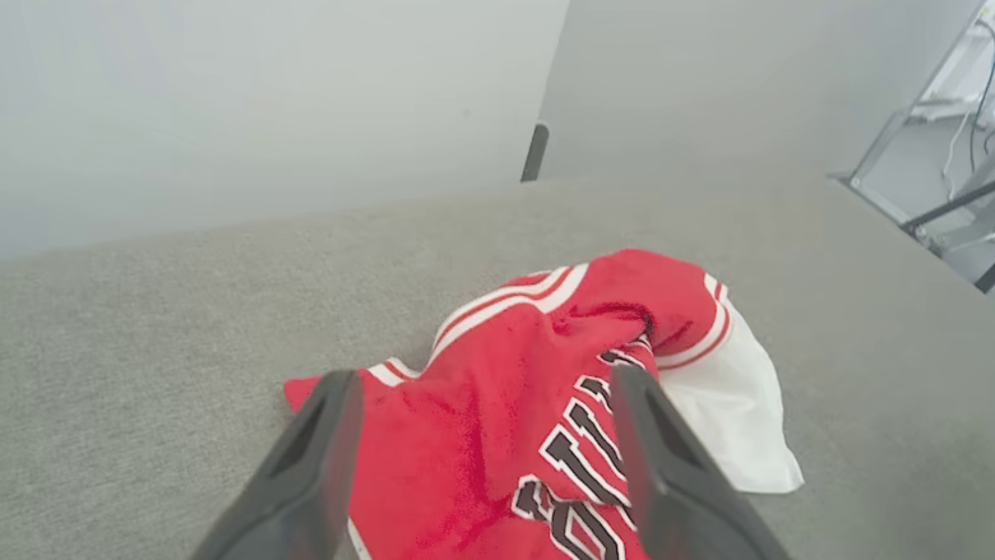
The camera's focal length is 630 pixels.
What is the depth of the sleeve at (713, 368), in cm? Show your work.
True size ≈ 15.2 cm
Edge pixels: (610, 255), (797, 460)
Size in pixels = sqrt((797 - 610)^2 + (460 - 255)^2) = 277 px
Depth = focal length * true size / size in pixels = 630 * 15.2 / 277 = 34.6 cm
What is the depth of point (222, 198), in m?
0.610
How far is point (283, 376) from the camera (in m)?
0.317
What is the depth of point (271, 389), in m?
0.311
